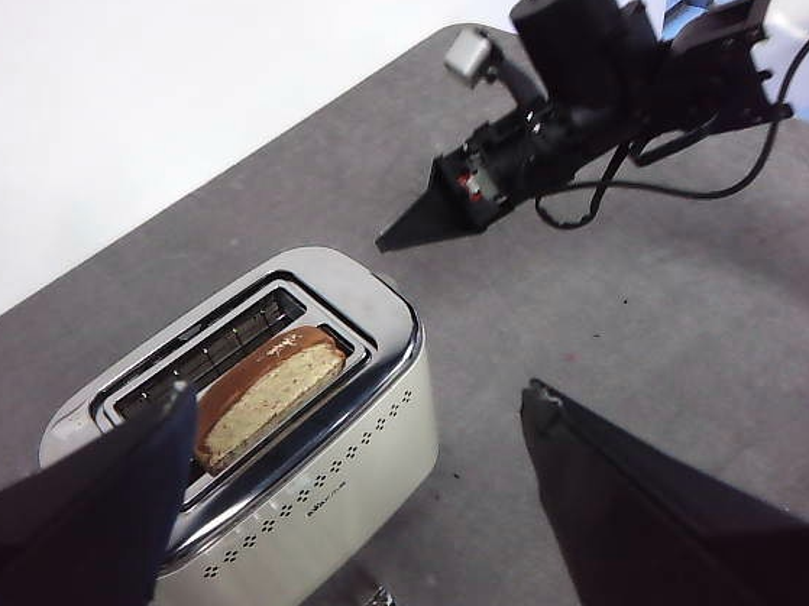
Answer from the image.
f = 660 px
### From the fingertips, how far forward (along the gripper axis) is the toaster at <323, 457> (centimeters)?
approx. 22.3 cm

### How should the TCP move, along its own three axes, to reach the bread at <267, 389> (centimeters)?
5.6 cm left; 13.0 cm down; 22.5 cm forward

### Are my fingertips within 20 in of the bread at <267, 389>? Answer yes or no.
yes

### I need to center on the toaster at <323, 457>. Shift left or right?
left

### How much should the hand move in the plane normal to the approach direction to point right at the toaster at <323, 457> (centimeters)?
2.3 cm left; 17.7 cm down

